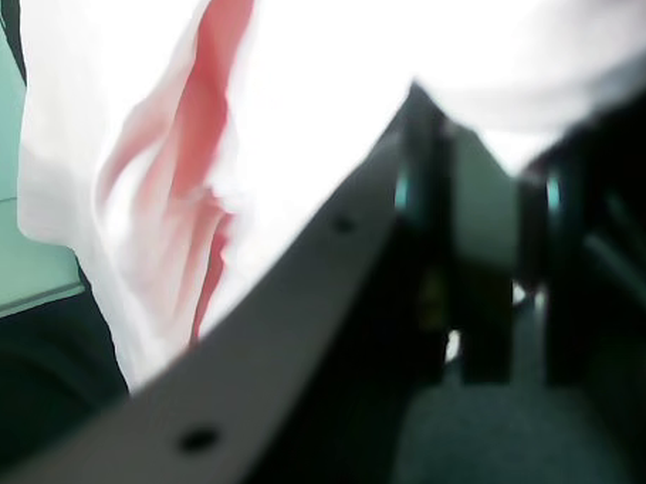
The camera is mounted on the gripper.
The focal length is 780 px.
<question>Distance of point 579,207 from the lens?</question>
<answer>8.8 centimeters or so.</answer>
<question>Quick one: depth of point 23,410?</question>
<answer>81.9 centimeters or so.</answer>
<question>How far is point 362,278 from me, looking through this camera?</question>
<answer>7.8 centimeters or so.</answer>
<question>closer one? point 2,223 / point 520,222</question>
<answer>The nearer one is point 520,222.</answer>
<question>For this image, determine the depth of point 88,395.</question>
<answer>83.6 centimeters, roughly.</answer>
